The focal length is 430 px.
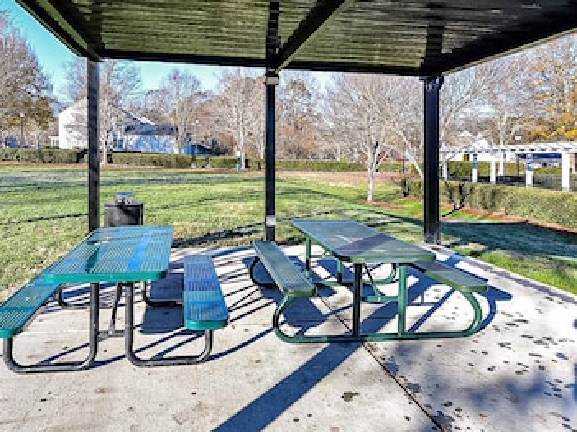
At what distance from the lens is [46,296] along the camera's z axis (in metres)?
2.97

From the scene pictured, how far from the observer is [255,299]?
14.7ft

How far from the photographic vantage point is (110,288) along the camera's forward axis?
15.1 feet

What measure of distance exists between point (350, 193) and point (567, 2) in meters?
14.9

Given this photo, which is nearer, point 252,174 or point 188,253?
point 188,253

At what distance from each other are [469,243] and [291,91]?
33202 mm

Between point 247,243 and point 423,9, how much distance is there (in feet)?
14.5

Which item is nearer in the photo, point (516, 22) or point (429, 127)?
point (516, 22)

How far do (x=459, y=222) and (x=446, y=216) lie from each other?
1566mm

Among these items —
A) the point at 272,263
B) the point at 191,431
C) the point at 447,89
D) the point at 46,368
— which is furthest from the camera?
the point at 447,89

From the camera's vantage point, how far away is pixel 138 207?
6158mm

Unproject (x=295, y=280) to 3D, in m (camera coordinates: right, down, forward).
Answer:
(0.03, 0.48, 3.46)

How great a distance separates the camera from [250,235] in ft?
26.9

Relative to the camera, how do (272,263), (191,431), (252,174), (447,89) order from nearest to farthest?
(191,431) < (272,263) < (447,89) < (252,174)

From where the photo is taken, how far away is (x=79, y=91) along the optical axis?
1418 inches

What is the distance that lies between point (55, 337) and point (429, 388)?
2802 millimetres

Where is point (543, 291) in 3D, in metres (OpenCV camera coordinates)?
(2.72, 0.78, 5.18)

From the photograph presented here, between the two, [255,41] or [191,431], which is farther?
[255,41]

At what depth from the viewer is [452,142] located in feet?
78.7

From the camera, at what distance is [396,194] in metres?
18.2

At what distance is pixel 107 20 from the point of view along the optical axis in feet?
14.8

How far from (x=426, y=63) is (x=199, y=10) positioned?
389cm

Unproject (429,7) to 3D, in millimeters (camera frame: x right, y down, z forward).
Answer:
(1399, -2121, 4367)
